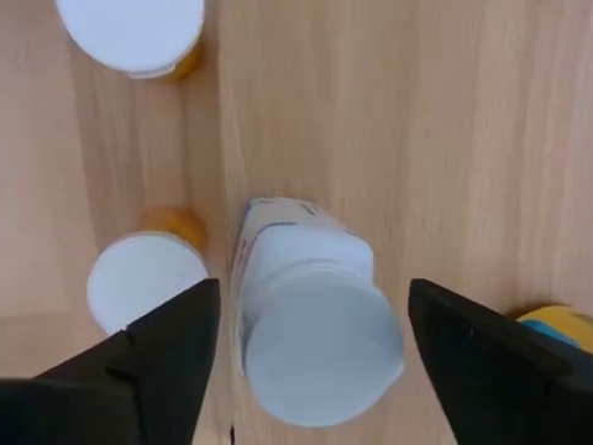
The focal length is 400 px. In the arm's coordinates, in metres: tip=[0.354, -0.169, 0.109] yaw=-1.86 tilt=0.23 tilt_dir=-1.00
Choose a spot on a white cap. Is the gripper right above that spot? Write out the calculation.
White cap: pixel (148, 267)
Where the gripper would land: (320, 293)
Offset right in the image ~ -0.053 m
Offset up in the image ~ -0.004 m
Image right, in the arm's axes = (cos(yaw), sin(yaw)) = (cos(-1.86), sin(-1.86)) = (-0.285, -0.958)
Image up, in the arm's axes = (-sin(yaw), cos(yaw)) = (0.958, -0.285)
Move = offset right * image right + offset up * image up = -0.053 * (-0.285, -0.958) + (-0.004) * (0.958, -0.285) = (0.011, 0.052) m
Goal = tip + move = (0.354, -0.169) + (0.011, 0.052) = (0.365, -0.117) m
Distance to move = sqrt(0.011**2 + 0.052**2) = 0.053 m
Lined up (within 0.02 m)? 0.053 >= 0.02, so no
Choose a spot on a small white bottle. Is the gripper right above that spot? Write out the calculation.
Small white bottle: pixel (318, 326)
Where the gripper would land: (320, 293)
Offset right in the image ~ -0.005 m
Offset up in the image ~ -0.002 m
Image right, in the arm's axes = (cos(yaw), sin(yaw)) = (cos(-1.86), sin(-1.86)) = (-0.285, -0.958)
Image up, in the arm's axes = (-sin(yaw), cos(yaw)) = (0.958, -0.285)
Move = offset right * image right + offset up * image up = -0.005 * (-0.285, -0.958) + (-0.002) * (0.958, -0.285) = (0.000, 0.005) m
Goal = tip + move = (0.354, -0.169) + (0.000, 0.005) = (0.354, -0.164) m
Distance to move = sqrt(0.000**2 + 0.005**2) = 0.005 m
Lined up (within 0.02 m)? 0.005 < 0.02, so yes
